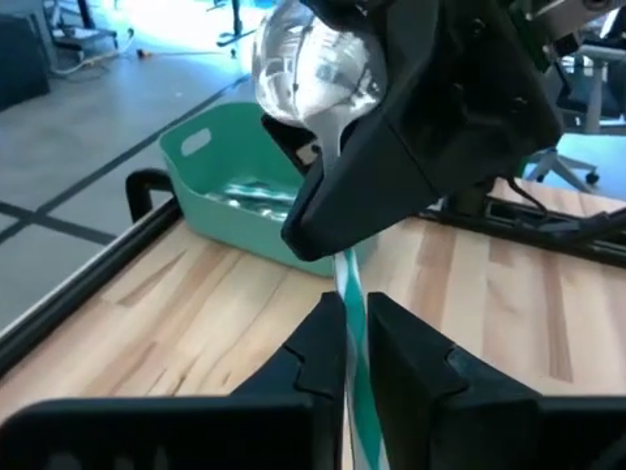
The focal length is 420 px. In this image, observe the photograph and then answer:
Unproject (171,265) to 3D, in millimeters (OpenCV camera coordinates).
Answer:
(-167, 36, 500)

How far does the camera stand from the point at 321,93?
11.9 cm

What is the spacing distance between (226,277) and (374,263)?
0.180 m

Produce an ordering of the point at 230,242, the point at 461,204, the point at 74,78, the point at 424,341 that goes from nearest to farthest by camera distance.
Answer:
the point at 424,341
the point at 230,242
the point at 461,204
the point at 74,78

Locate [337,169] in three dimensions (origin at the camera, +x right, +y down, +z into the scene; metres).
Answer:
(0.006, -0.017, 0.112)

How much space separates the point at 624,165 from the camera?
2.544 meters

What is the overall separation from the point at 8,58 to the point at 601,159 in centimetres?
386.3

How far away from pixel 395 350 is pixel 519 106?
0.086 metres

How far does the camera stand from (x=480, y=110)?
0.123m

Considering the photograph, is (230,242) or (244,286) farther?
(230,242)

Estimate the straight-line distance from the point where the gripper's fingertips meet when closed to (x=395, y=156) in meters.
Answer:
0.043

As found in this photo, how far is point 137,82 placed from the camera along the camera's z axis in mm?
3354

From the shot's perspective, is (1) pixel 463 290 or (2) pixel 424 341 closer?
(2) pixel 424 341

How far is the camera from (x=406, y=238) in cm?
56.4

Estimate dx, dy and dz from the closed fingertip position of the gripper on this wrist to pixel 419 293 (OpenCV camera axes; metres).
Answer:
(0.111, 0.047, 0.375)

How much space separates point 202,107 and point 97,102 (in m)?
0.749

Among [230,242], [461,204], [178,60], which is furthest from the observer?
[178,60]

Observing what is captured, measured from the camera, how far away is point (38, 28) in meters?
3.052

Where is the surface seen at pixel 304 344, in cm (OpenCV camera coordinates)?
(-0.2, 2.0, 7.6)

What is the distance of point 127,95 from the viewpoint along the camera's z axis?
3.150 m

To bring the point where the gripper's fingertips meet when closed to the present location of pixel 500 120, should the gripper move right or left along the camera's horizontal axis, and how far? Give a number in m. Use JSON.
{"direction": "right", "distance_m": 0.044}

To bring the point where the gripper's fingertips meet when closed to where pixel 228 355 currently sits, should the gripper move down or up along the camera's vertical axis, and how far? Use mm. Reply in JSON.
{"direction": "down", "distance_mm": 96}

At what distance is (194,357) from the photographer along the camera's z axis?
15.83 inches

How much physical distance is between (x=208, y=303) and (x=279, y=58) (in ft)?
1.210

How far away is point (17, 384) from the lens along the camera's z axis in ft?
1.211

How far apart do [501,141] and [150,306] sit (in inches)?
16.11

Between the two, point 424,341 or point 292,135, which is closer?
point 424,341
